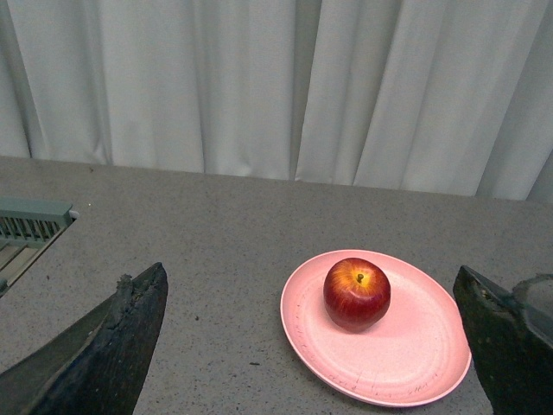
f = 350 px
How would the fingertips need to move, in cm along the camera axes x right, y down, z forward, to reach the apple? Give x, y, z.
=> (8.1, 6.8, 28.9)
